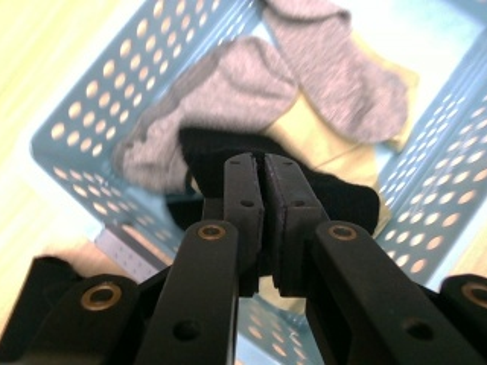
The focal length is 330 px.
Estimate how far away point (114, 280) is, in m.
0.064
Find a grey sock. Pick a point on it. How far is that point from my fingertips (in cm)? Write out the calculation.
Where the fingertips would meet: pixel (265, 188), depth ≈ 11.2 cm
Grey sock: pixel (355, 93), depth ≈ 23.0 cm
Forward = object depth - fingertip depth = 23.0 - 11.2 = 11.8 cm
Right of the fingertips ≈ 7.3 cm
Down from the fingertips ≈ -6.4 cm
Distance = √(forward² + right² + down²) = √(11.8² + 7.3² + (-6.4)²) = 15.3 cm
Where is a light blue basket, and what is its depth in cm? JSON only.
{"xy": [478, 44], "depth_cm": 25.3}
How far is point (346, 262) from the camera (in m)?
0.067
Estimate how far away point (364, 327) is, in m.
0.054
